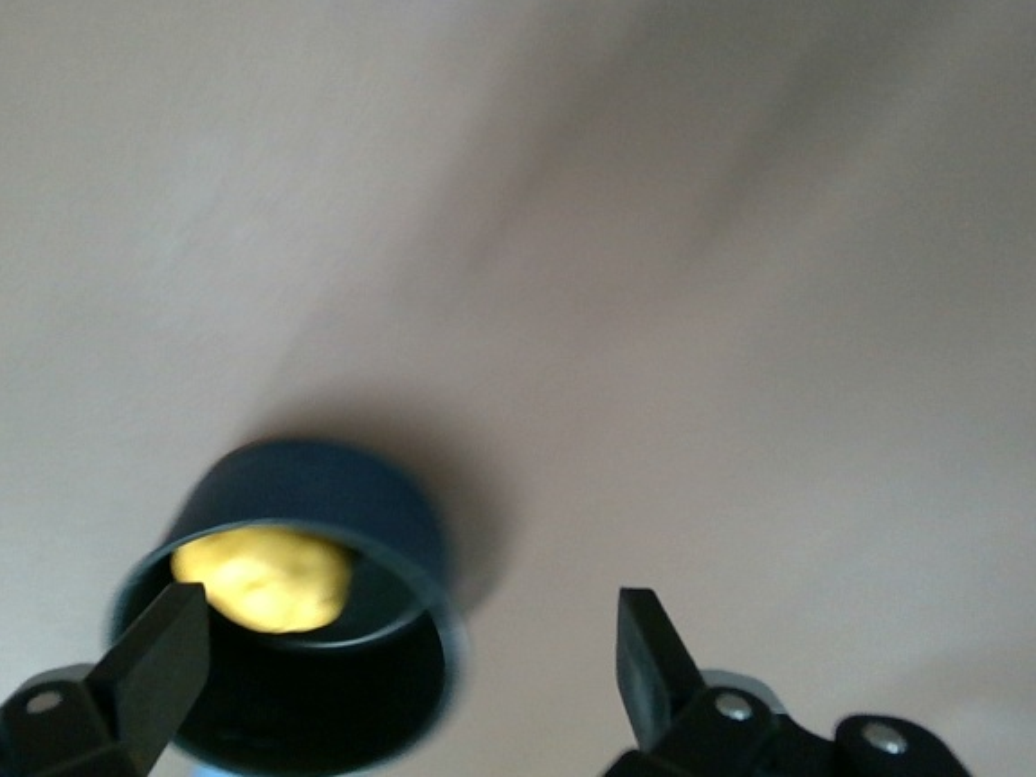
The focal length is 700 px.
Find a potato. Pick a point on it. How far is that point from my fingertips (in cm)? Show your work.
Where the fingertips would meet: pixel (418, 601), depth: about 16.4 cm
Potato: pixel (262, 575), depth: about 34.5 cm
Forward = object depth - fingertip depth = 34.5 - 16.4 = 18.1 cm
Right of the fingertips: about -8.9 cm
Down from the fingertips: about 5.4 cm
Total distance = sqrt(forward^2 + right^2 + down^2) = sqrt(18.1^2 + (-8.9)^2 + 5.4^2) = 20.9 cm
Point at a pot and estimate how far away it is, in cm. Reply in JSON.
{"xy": [316, 487], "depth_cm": 33.4}
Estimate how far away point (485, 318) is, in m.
0.349
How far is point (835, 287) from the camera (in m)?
0.343
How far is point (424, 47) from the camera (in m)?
0.301
